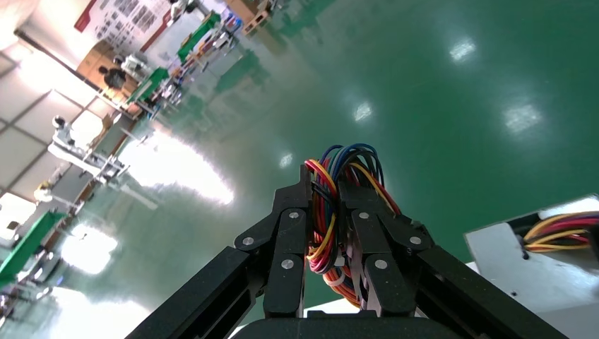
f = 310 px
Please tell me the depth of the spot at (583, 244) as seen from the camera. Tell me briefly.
188 mm, roughly.

